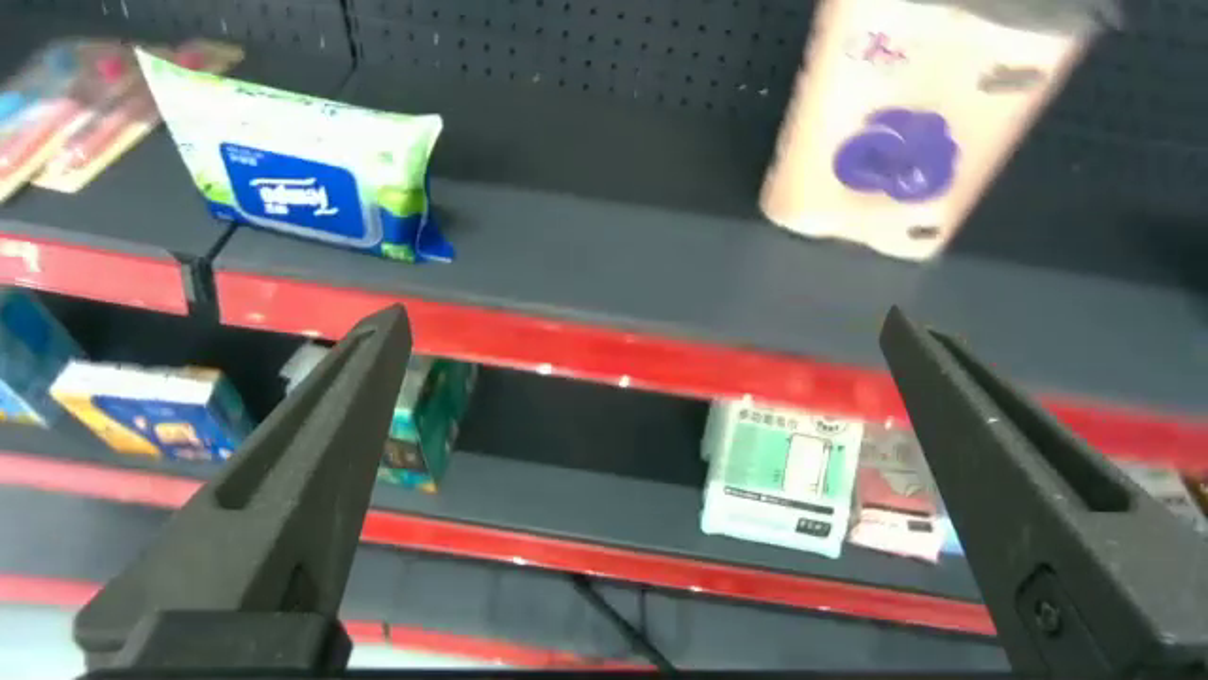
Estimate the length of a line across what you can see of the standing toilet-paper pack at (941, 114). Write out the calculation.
Real size: about 16.3 cm
Edge pixels: (798, 73), (1021, 137)
Apparent size = sqrt((1021 - 798)^2 + (137 - 73)^2) = 232 px
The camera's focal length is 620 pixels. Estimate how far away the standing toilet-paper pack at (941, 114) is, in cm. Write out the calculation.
Depth = focal length * real size / apparent size = 620 * 16.3 / 232 = 43.6 cm
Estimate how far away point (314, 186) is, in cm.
41.4
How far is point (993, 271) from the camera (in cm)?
51.4
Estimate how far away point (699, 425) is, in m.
0.88
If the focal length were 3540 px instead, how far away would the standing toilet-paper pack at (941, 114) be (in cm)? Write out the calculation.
Depth = focal length * real size / apparent size = 3540 * 16.3 / 232 = 248.7 cm
